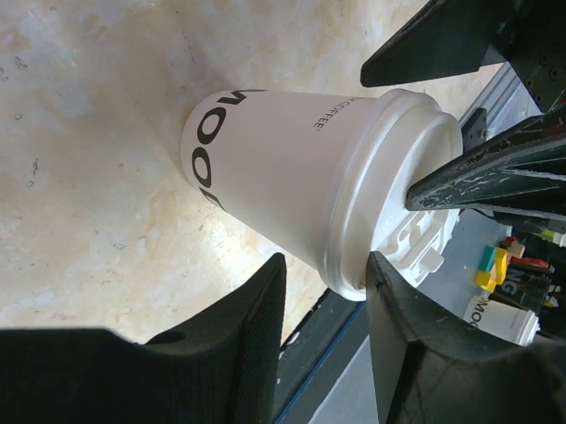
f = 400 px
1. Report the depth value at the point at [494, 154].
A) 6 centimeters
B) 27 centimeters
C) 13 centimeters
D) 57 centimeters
C)
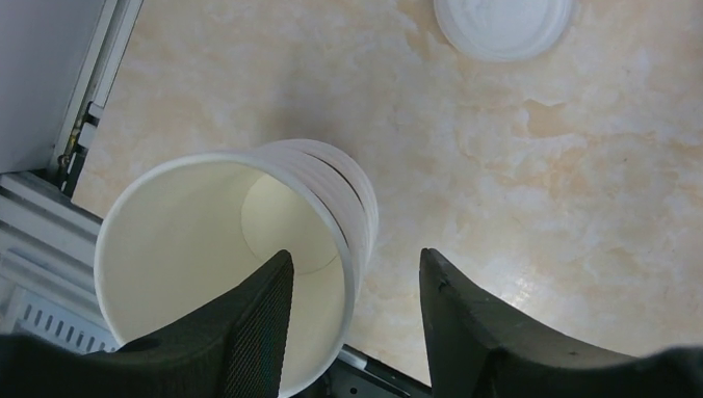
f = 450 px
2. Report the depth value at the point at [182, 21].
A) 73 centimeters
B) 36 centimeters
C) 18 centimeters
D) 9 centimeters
B)
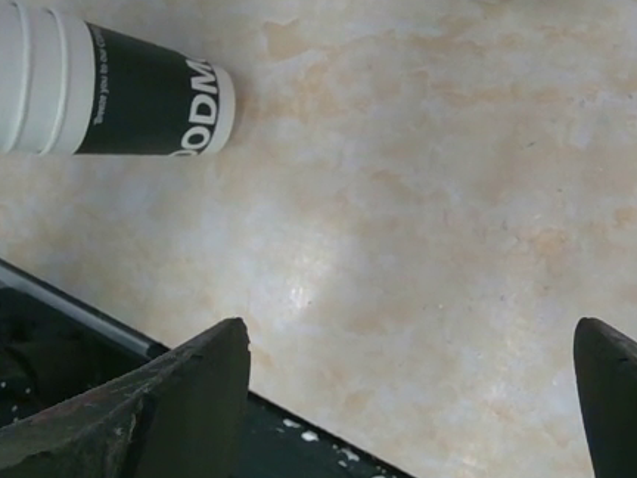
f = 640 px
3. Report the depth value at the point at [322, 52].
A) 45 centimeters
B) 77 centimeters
A)
